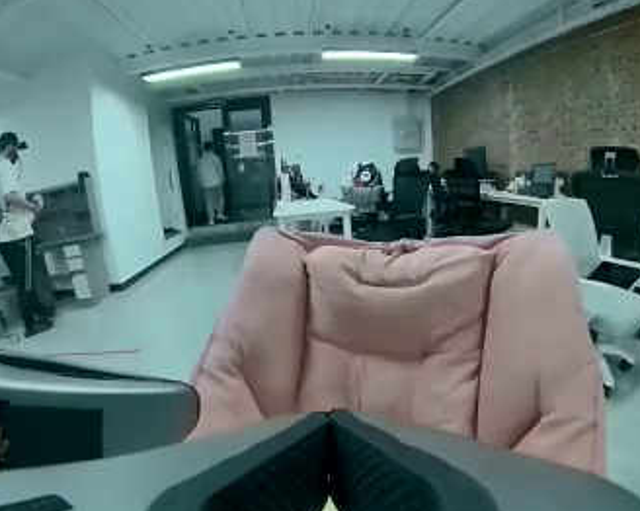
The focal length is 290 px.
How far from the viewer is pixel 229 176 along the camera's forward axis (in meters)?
4.918

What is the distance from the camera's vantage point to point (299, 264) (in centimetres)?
61.7

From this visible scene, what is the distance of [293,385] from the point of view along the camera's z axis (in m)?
0.542

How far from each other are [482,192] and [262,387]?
3.449 metres

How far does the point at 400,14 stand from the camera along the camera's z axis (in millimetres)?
2859

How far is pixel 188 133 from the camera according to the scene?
4.824m

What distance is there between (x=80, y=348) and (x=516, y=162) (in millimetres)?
4920

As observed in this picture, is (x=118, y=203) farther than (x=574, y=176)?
Yes

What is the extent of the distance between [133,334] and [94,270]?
47.75 inches

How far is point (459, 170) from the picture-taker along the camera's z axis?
9.916 ft

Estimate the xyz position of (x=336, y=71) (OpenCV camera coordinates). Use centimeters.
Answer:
(23.1, -284.9, 414.5)

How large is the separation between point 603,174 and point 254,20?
11.882ft

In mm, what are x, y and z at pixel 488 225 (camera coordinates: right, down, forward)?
(1802, -335, 2874)

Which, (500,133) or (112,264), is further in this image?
(500,133)

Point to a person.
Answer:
(4, 219)

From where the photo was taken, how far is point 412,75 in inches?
180.11

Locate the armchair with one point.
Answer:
(399, 318)

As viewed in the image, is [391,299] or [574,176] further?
[574,176]

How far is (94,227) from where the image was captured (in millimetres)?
2774
